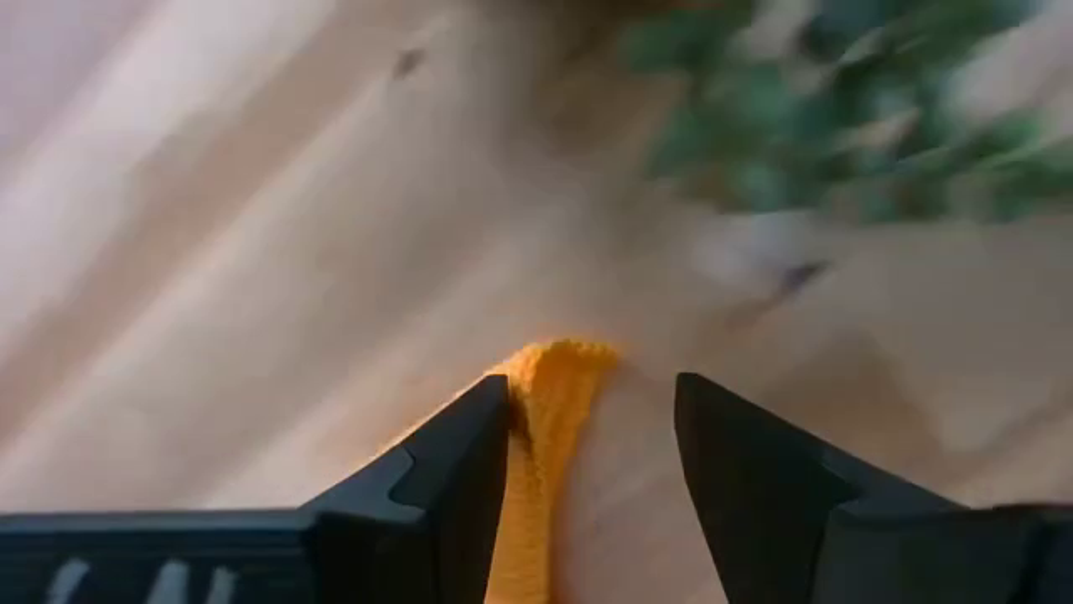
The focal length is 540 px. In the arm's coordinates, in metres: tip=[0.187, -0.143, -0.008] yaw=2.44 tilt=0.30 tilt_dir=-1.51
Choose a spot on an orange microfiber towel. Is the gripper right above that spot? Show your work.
Orange microfiber towel: at (557, 369)
Where the gripper would land: (601, 388)
Error right in the picture ≈ -0.009 m
Error up in the picture ≈ 0.004 m
Picture right, in the arm's axes = (cos(yaw), sin(yaw)) = (cos(2.44), sin(2.44)) = (-0.764, 0.645)
Picture up, in the arm's axes = (-sin(yaw), cos(yaw)) = (-0.645, -0.764)
Move = error right × picture right + error up × picture up = -0.009 × (-0.764, 0.645) + 0.004 × (-0.645, -0.764) = (0.004, -0.009) m
New position = tip + move = (0.187, -0.143) + (0.004, -0.009) = (0.191, -0.152) m
Length of the move = √(0.004² + (-0.009)²) = 0.010 m
Lined up (within 0.02 m)? 0.010 < 0.02, so yes
